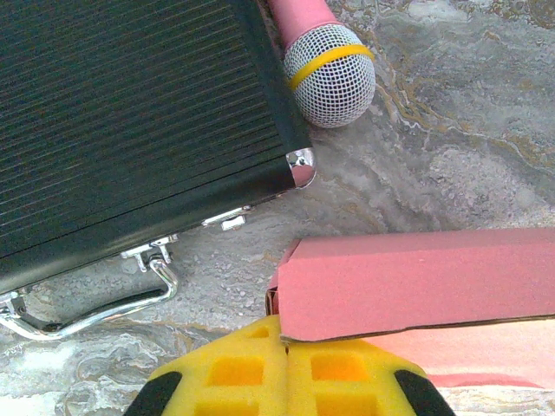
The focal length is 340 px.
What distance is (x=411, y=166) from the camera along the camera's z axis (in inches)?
8.75

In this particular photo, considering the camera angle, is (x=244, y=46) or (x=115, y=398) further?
(x=115, y=398)

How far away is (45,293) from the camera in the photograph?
225 mm

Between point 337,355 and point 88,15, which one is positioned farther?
point 88,15

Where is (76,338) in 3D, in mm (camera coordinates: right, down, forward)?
(-137, 87, 224)

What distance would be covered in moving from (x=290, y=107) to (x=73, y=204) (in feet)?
0.371

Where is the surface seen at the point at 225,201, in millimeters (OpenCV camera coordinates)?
(-27, -3, 164)

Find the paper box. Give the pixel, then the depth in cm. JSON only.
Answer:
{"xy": [416, 277], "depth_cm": 7.3}

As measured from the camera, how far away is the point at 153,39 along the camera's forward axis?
160 millimetres

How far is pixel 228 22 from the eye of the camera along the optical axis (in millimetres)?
160

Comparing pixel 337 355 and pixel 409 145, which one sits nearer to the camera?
pixel 337 355

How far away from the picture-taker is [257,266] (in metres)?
0.223

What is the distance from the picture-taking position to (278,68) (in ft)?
0.533

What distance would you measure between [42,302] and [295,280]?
8.98 inches

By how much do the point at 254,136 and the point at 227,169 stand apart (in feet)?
0.065

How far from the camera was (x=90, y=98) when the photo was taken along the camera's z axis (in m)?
0.161

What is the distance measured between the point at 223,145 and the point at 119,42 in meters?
0.071

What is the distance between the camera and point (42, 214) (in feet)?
0.530
